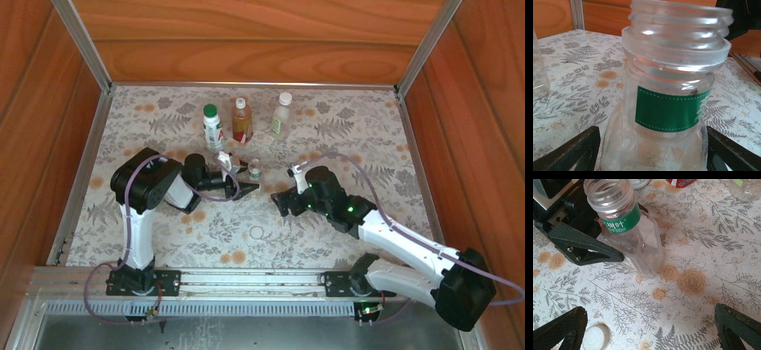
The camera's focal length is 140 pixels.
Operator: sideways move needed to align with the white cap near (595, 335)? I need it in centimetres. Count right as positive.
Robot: -8.3
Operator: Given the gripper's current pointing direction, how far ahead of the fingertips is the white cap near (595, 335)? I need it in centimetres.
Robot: 7.0
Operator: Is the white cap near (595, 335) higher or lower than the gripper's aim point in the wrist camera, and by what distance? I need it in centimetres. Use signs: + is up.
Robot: -12.2
